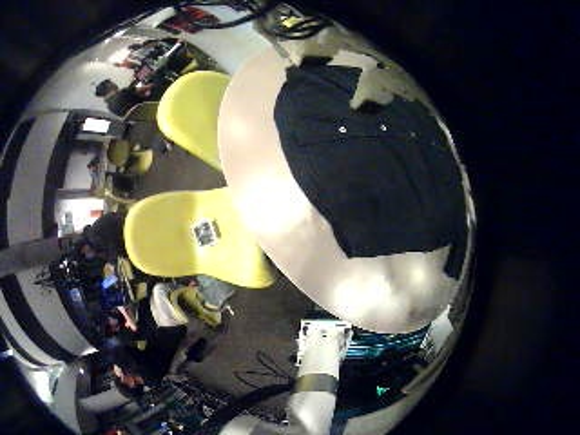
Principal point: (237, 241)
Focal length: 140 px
[request] The spot at pixel (x=274, y=296) farther than the spot at pixel (x=165, y=245) by, in cm?
[reply] Estimated 42.2 centimeters.
[request] The spot at pixel (x=238, y=129) and the spot at pixel (x=251, y=256): how much farther off is the second one, in cm?
[reply] Looks like 37.8 centimeters.
[request] Give me the depth of the spot at pixel (x=164, y=321). I need it in cm.
[reply] Around 103.9 centimeters.
[request] How far off is the spot at pixel (x=270, y=212) from the spot at pixel (x=350, y=281), in cm?
[reply] My estimate is 19.3 centimeters.
[request] What's the depth of the spot at pixel (x=270, y=212) in this frame, in cm?
[reply] Close to 25.0 centimeters.
[request] For this image, determine the depth of the spot at pixel (x=350, y=281). I need it in cm.
[reply] I'd estimate 18.5 centimeters.
[request] Say how far the spot at pixel (x=238, y=129) is from the spot at pixel (x=274, y=296). I need it in cm.
[reply] They're about 117.5 centimeters apart.
